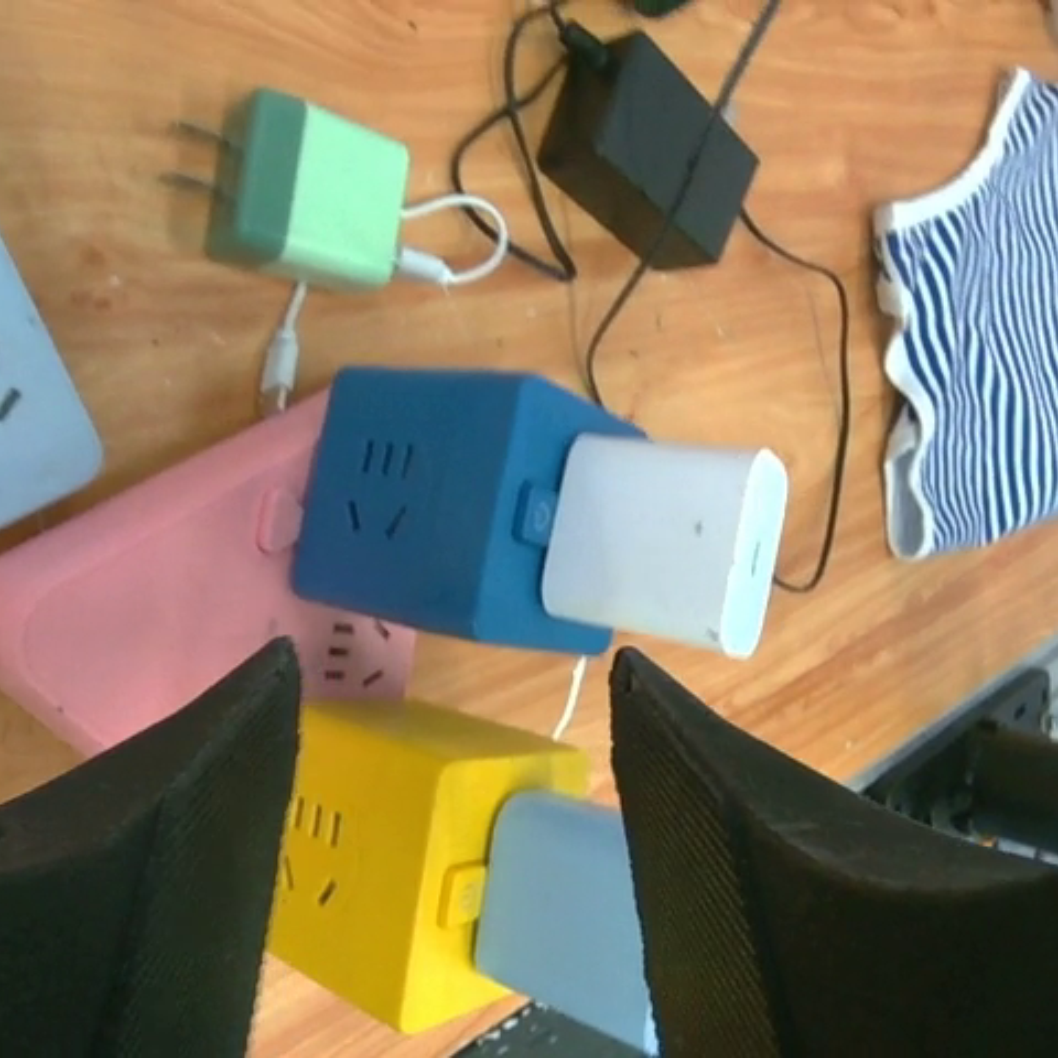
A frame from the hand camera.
Query: How should the white charger seen at (671,512) be displaced, using the camera's left/right, up/down and forward/back directions, so that it sits where the yellow cube seen at (411,770) is? Measure in mm.
Result: left 54, then down 55, then forward 4
Query: I'm curious, is the white charger narrower than 21 mm? Yes or no?
Result: No.
